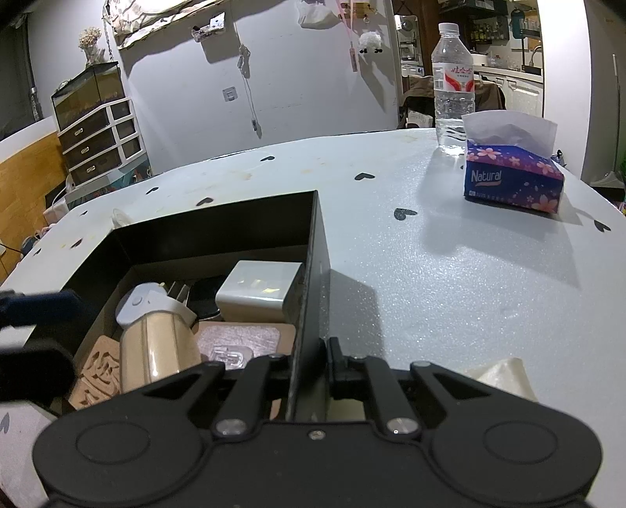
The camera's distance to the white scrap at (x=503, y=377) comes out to 12.6 centimeters.
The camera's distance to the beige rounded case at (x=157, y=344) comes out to 11.1 centimeters.
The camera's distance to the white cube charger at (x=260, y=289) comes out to 18.1 centimeters.
